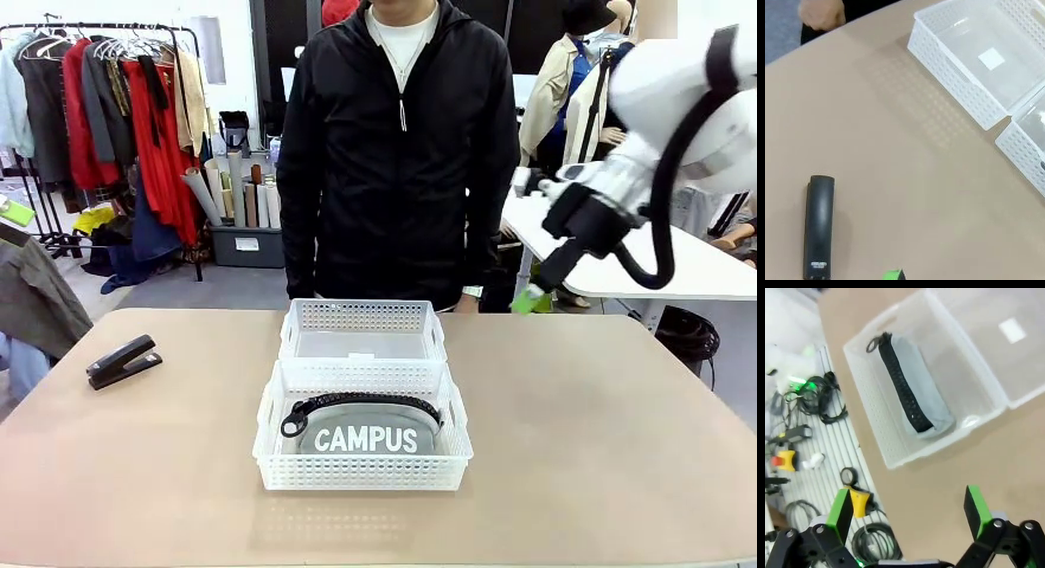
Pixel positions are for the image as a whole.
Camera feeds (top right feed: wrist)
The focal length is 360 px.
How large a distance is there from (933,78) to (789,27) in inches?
53.96

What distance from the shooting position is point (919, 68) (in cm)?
58.2

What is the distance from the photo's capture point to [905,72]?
1.870 feet

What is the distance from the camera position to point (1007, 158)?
55.4 centimetres

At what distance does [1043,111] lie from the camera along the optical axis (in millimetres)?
628

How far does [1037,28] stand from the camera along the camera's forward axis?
0.686 m

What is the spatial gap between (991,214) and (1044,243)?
0.101m

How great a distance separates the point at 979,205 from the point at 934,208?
0.229 ft

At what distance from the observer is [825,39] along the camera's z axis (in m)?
0.552

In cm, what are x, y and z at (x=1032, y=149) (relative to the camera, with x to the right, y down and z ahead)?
(18.2, 1.3, 49.7)

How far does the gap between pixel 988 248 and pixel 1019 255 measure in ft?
0.172

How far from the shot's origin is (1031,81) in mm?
653

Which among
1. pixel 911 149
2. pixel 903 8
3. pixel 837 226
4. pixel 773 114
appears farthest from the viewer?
pixel 903 8

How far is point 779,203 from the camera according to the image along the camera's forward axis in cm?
42.5

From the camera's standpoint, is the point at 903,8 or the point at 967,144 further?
the point at 903,8

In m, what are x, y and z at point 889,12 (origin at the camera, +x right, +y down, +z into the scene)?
(-0.034, -0.226, 0.618)

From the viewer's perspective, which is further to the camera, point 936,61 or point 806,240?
point 936,61
